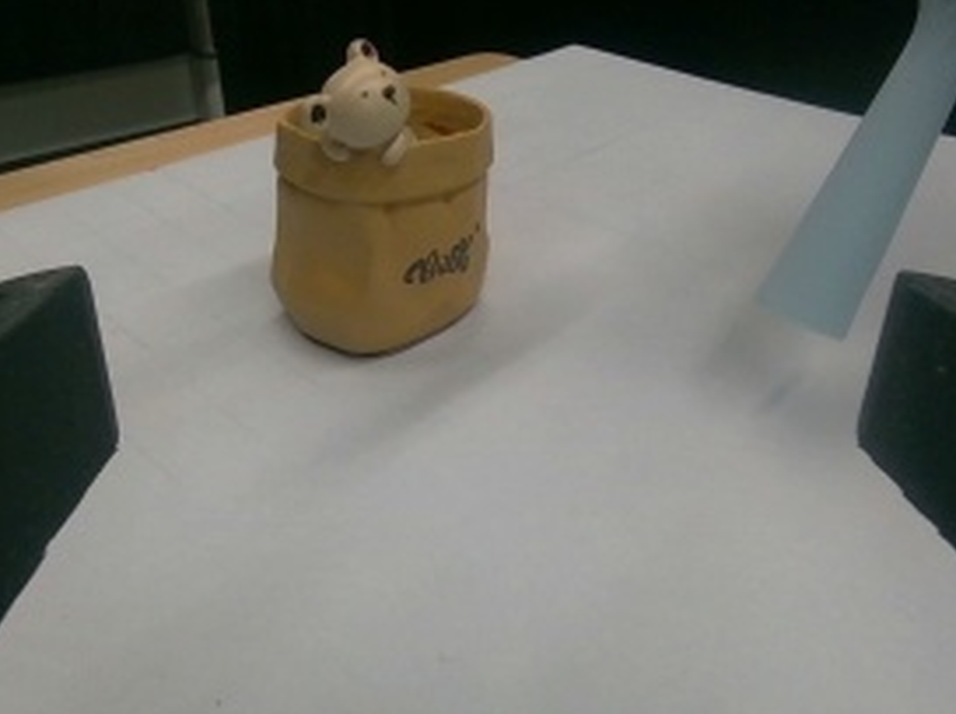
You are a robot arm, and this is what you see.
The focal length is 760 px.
Q: Interpolating halfway from the brush handle at x=873, y=187 toward the pouch at x=383, y=229, is the new point to the right or left of where you started?
A: left
Q: Moving the brush handle at x=873, y=187 away from the photo's centre by pulling: which side is the puller on, right or left?
A: right
